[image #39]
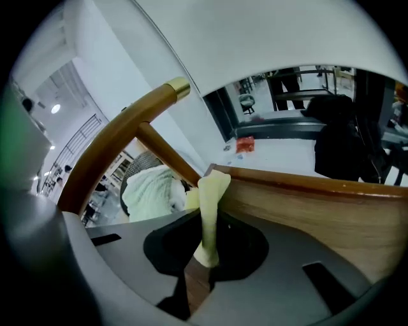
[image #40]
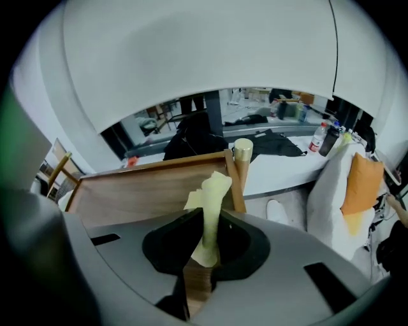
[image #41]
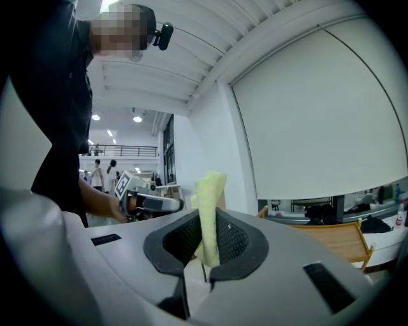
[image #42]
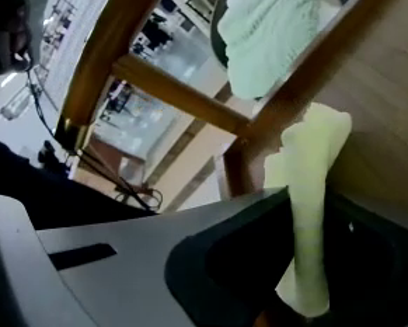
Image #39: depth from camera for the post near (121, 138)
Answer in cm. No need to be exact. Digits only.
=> 7
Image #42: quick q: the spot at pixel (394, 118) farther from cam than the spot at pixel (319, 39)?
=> nope
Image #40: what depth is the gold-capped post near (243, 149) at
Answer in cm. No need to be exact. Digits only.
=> 11
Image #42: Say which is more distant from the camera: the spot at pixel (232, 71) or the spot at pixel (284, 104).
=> spot at pixel (232, 71)
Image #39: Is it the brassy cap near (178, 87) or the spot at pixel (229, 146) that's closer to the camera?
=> brassy cap near (178, 87)
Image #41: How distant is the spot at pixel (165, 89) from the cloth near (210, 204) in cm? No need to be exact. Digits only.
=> 233
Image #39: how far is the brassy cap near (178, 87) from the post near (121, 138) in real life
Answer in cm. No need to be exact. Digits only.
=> 8
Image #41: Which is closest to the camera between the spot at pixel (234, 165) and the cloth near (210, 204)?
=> cloth near (210, 204)
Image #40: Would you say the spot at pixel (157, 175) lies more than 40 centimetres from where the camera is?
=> nope
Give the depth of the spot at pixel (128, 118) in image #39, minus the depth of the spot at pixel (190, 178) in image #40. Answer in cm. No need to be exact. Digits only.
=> -9
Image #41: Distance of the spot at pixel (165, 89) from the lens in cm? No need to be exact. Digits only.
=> 162
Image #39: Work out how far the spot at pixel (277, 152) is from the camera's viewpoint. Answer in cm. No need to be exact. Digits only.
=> 43
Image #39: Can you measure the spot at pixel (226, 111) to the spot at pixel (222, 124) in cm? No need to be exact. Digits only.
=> 11
